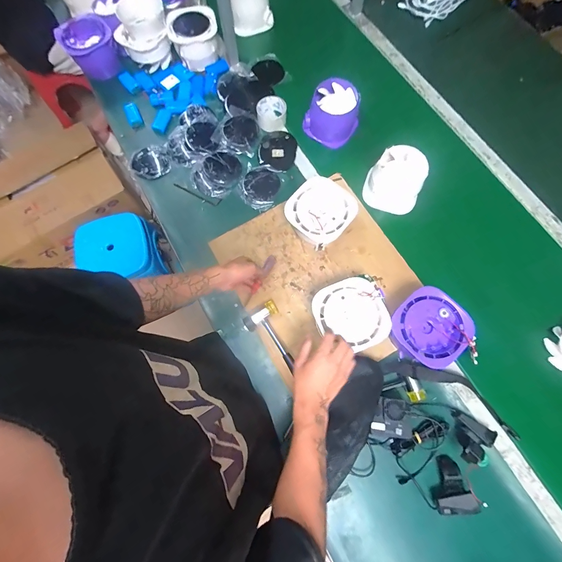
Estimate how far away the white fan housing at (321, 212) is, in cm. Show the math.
Endpoints: (345, 189), (300, 235)
True size ≈ 15.2 cm
Size in the image = sqrt((345 - 300)^2 + (235 - 189)^2) = 64 px
Focal length ≈ 300 px
Distance from the camera = focal length * true size / size in the image = 300 * 15.2 / 64 = 71.2 cm
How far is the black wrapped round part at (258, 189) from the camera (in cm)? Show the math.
Endpoints: (260, 166), (260, 211)
True size ≈ 12.2 cm
Size in the image = 211 - 166 = 45 px
Distance from the camera = focal length * true size / size in the image = 300 * 12.2 / 45 = 81.3 cm
